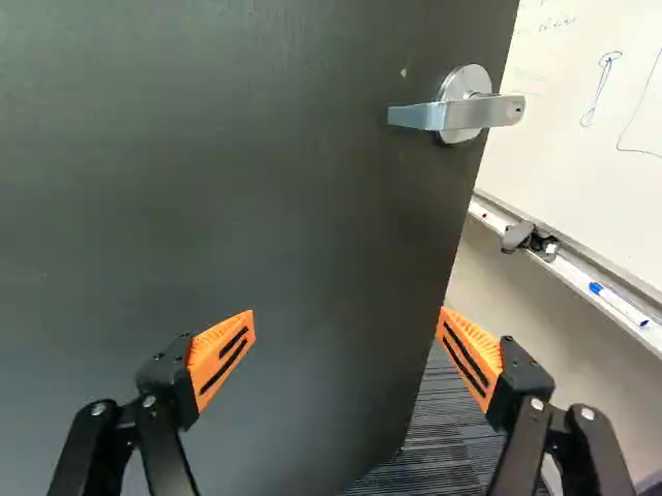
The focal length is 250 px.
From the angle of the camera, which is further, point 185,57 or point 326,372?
point 326,372

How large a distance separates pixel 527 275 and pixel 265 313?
96.7 cm

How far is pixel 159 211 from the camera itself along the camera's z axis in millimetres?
211

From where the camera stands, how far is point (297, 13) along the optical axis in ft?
0.615

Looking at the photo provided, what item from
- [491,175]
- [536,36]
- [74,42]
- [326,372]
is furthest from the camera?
[491,175]

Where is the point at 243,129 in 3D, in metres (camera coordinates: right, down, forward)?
(-0.082, -0.111, 0.209)

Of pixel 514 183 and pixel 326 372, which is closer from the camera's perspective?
pixel 326 372

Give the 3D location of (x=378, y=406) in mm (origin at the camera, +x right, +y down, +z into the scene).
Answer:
(92, 356, 592)

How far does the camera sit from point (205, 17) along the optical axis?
0.543 ft

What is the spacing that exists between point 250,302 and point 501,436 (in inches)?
42.52

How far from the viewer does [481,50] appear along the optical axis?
0.892 feet

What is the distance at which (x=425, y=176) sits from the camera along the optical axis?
322mm

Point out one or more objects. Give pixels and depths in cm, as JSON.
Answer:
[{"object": "whiteboard", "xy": [590, 84], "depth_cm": 53.6}]

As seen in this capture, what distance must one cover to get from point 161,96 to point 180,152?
0.126 feet

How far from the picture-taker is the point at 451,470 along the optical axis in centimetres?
80.3

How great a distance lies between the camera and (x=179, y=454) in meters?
0.085

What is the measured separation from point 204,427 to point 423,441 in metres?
0.828

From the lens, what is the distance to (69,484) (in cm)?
7.3
